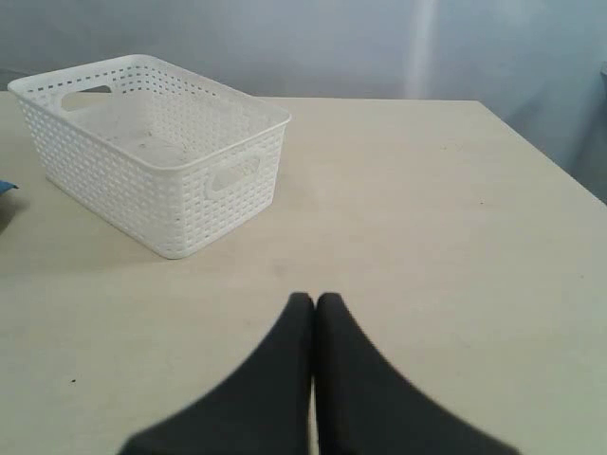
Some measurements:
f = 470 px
Depth-wise, point <529, 233> exceeds point <113, 285> by 10 cm.
The scene depth at point <408, 98> is 97 cm.
In this image, the depth of point <282, 321> is roughly 10 cm.
From the camera's viewpoint, the farther of point <546, 73> and point <130, 182> is point <546, 73>.
Point <63, 57> sits 83 cm from the camera.
